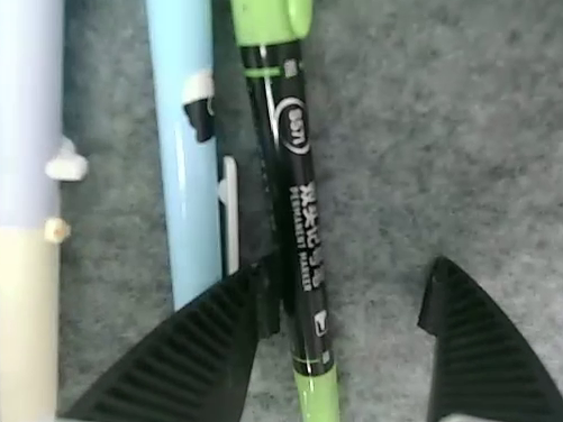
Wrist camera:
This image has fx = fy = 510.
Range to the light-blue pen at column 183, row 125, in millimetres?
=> 101 mm.
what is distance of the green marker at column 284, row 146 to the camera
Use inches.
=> 4 in.
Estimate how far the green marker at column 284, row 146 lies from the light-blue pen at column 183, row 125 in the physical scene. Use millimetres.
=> 20 mm.
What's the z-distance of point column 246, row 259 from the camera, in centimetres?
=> 12 cm.
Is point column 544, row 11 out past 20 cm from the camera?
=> No.
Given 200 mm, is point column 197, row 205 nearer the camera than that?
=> Yes.
